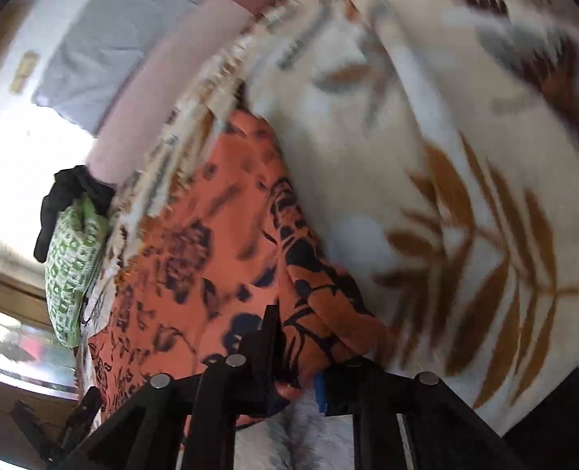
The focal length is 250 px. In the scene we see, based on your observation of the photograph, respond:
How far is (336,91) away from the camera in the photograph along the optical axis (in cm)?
18.7

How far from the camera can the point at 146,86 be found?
487mm

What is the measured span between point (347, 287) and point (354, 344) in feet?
0.081

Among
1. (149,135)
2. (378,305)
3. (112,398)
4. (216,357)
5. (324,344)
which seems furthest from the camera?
(149,135)

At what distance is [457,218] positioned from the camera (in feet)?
0.306

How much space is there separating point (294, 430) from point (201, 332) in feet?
0.283

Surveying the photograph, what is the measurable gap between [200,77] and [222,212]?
500 millimetres

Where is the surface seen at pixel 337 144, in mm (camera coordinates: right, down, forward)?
(33, -62, 161)

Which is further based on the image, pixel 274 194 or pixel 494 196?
pixel 274 194

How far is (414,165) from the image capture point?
11.9cm

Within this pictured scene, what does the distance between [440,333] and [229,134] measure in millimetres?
239

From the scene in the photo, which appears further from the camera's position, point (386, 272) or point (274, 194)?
point (274, 194)

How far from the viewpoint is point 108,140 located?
0.535 meters

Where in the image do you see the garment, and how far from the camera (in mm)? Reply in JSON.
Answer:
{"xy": [213, 253], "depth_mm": 176}

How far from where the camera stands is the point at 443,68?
124 mm

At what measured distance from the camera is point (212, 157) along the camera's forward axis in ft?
0.793

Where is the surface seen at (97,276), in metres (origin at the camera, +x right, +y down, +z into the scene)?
(-0.595, 0.122, 0.596)

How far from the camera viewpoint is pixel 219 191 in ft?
0.669
